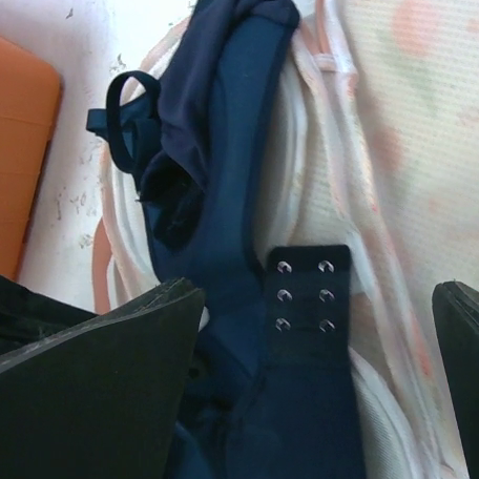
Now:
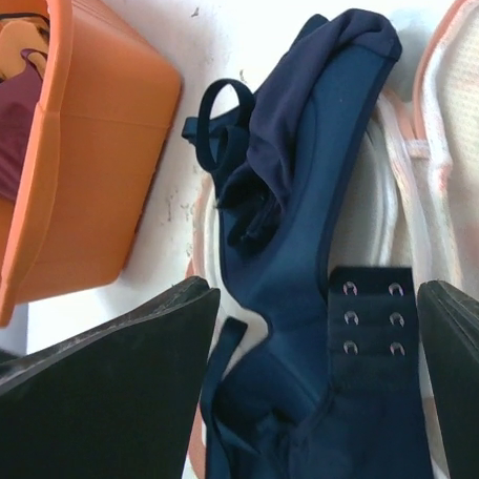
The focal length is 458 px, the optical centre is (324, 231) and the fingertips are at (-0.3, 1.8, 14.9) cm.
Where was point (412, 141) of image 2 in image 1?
[319, 55]
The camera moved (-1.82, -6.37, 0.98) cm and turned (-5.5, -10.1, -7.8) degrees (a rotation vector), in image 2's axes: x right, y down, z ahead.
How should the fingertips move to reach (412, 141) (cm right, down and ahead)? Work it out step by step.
Match in image 1: (319, 55)
Lens distortion: small
Corrected for the turn = (319, 55) rotated by (5.5, 10.1, 7.8) degrees = (431, 5)
Parallax in y = 5 - 141 = -136 px
Pixels from centre = 5 - 231 = -226 px
Depth = (focal length * move down - pixels from centre * move ahead) / parallax = (458 * (-6.37) - (-226) * 0.98) / (-136) = (-2917.46 - (-221.48)) / (-136) = -2695.98 / (-136) = 19.8 cm
Right of the camera = (x - centre x) * depth / focal length = (412 - 324) * 19.8 / 458 = 3.8 cm
Down from the camera = (y - centre y) * depth / focal length = (141 - 231) * 19.8 / 458 = -3.9 cm
From the fingertips = (right, down, depth) - fingertips = (3.8, -3.9, 19.8) - (-0.3, 1.8, 14.9) = (4.1, -5.7, 4.9) cm
Would closing now pinch that exact spot? no
